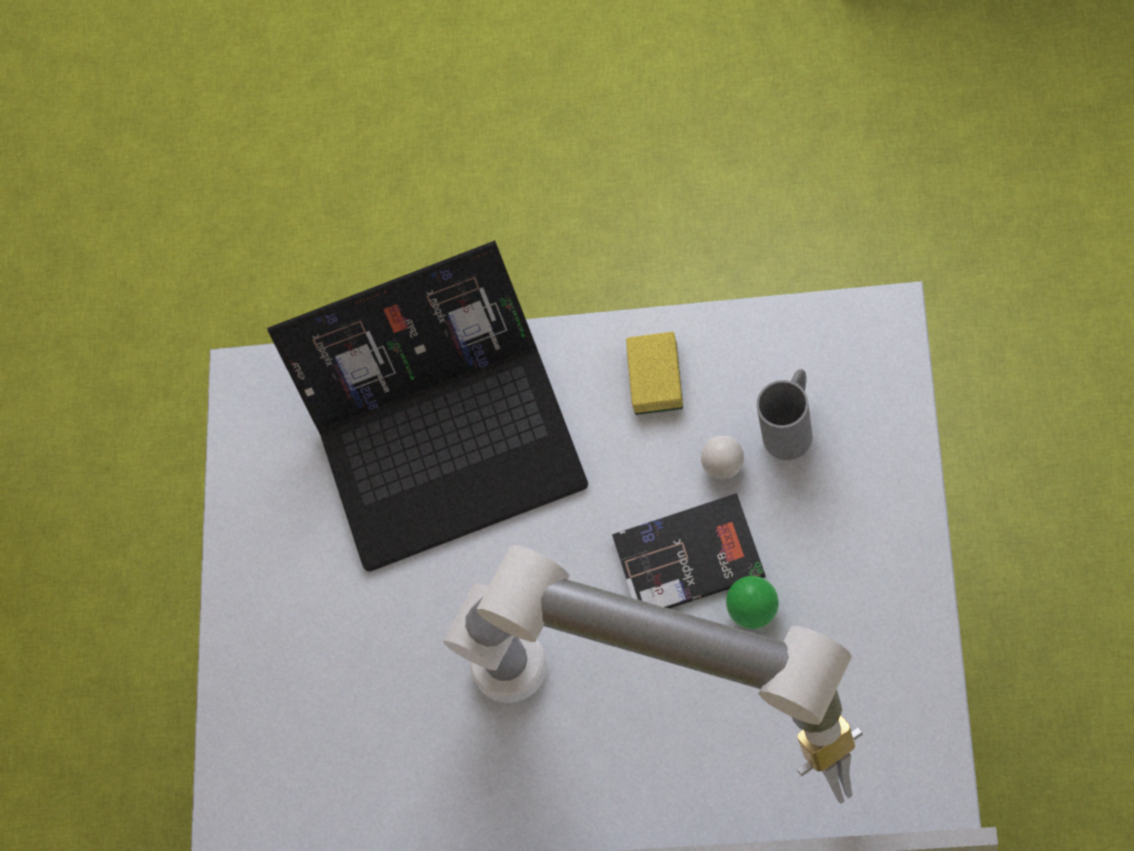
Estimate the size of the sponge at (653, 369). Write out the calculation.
Actual size ≈ 10.8 cm
Endpoints: (650, 334), (658, 411)
Apparent size = √((658 - 650)² + (411 - 334)²) = 77 px
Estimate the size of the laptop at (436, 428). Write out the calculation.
Actual size ≈ 34.8 cm
Endpoints: (381, 283), (476, 531)
Apparent size = √((476 - 381)² + (531 - 283)²) = 266 px
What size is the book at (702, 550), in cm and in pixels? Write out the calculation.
Actual size ≈ 17.0 cm
Endpoints: (626, 576), (750, 535)
Apparent size = √((750 - 626)² + (576 - 535)²) = 131 px
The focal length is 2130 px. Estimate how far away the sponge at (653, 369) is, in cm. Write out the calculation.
Depth = focal length · actual size / apparent size = 2130 · 10.8 / 77 = 298.8 cm
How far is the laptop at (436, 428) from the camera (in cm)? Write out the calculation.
Depth = focal length · actual size / apparent size = 2130 · 34.8 / 266 = 278.7 cm
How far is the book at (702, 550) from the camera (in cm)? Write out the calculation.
Depth = focal length · actual size / apparent size = 2130 · 17.0 / 131 = 276.4 cm
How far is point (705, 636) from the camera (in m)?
2.265
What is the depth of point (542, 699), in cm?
272.0
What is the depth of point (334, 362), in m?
2.827
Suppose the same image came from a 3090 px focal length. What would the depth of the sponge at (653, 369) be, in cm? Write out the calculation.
Depth = focal length · actual size / apparent size = 3090 · 10.8 / 77 = 433.4 cm
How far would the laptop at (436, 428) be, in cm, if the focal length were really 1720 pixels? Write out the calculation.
Depth = focal length · actual size / apparent size = 1720 · 34.8 / 266 = 225.0 cm
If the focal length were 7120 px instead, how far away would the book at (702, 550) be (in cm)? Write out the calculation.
Depth = focal length · actual size / apparent size = 7120 · 17.0 / 131 = 924.0 cm
